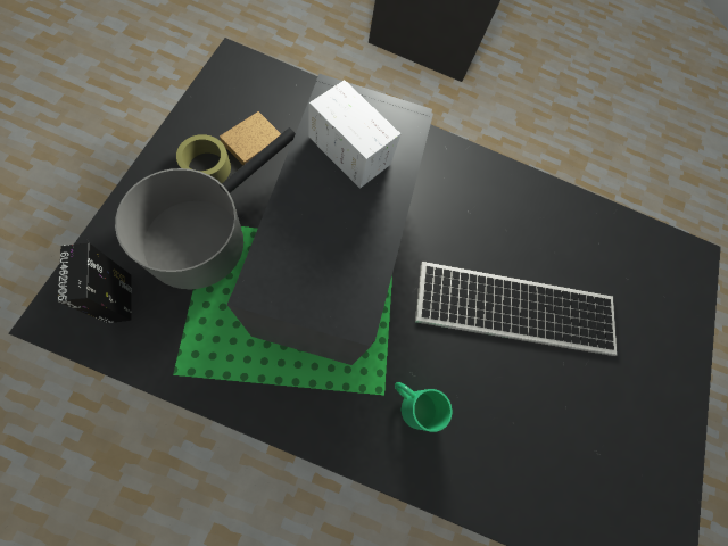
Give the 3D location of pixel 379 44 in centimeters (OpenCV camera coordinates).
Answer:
(7.5, -111.9, 198.0)

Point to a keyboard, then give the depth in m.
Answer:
[515, 308], 0.845 m

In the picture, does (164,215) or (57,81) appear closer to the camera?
(164,215)

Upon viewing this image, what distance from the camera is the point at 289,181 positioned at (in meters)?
0.61

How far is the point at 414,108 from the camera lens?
2.246 ft

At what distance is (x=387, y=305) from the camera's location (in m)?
0.83

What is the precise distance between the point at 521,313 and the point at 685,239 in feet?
1.64

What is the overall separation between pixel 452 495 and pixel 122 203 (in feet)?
2.57

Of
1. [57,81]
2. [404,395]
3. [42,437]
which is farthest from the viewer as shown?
[57,81]

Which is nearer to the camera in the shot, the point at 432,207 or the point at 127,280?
the point at 127,280

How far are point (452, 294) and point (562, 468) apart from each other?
389 millimetres

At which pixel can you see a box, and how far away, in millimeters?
[352,133], 559 millimeters

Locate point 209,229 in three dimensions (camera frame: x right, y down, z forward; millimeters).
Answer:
(-315, -90, 825)

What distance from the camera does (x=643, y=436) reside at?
81.2cm

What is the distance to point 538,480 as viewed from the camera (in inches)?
29.85

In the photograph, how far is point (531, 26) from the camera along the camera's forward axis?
7.181ft

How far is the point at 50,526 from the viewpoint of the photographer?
1219mm

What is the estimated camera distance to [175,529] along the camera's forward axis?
1258 millimetres

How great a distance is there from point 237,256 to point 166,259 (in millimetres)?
139
